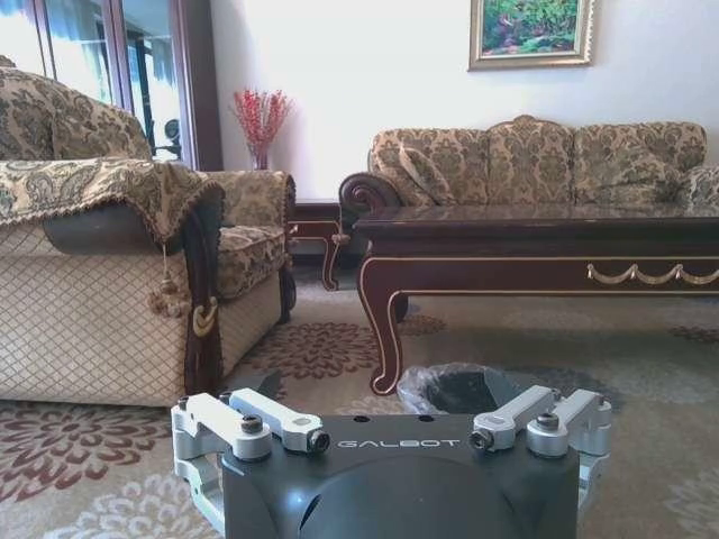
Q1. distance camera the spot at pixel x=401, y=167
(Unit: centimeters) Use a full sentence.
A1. Looking through the camera, the spot at pixel x=401, y=167 is about 239 centimeters away.

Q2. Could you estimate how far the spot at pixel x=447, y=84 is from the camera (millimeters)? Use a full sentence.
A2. The distance from the camera to the spot at pixel x=447, y=84 is 2958 millimeters.

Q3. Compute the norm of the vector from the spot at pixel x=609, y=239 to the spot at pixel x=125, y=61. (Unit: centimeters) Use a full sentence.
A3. Going straight from the spot at pixel x=609, y=239 to the spot at pixel x=125, y=61 covers 296 centimeters.

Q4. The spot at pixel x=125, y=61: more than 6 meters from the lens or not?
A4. no

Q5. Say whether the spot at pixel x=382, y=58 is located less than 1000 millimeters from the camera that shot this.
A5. no

